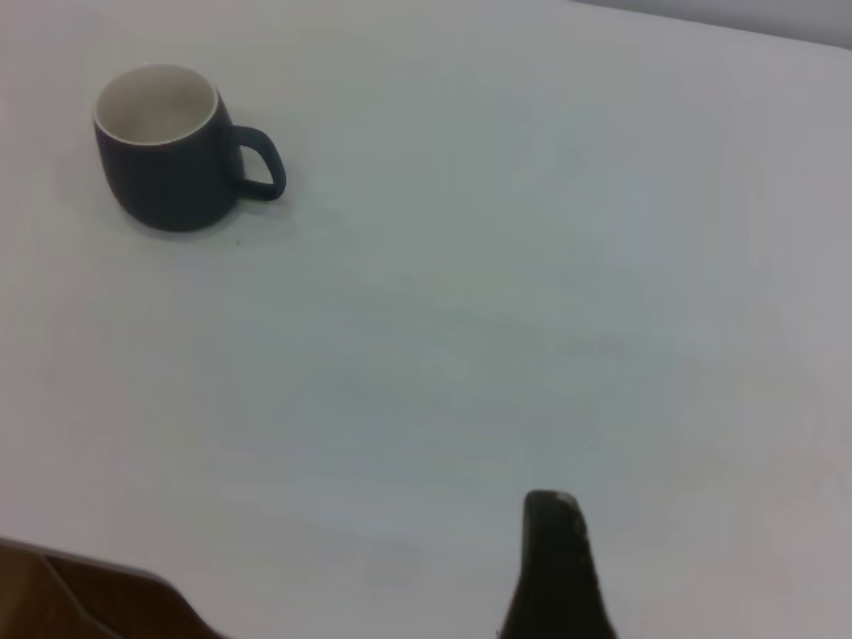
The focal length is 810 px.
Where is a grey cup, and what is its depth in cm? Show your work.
Pixel: (167, 148)
Edge pixels: (151, 65), (215, 223)
Size in pixels = sqrt((215 - 151)^2 + (223 - 65)^2) = 170 px
Actual size ≈ 11.5 cm
Depth = focal length * actual size / size in pixels = 810 * 11.5 / 170 = 54.8 cm
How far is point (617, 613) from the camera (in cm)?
45.4
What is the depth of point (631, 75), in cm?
68.6
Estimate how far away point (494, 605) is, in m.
0.455
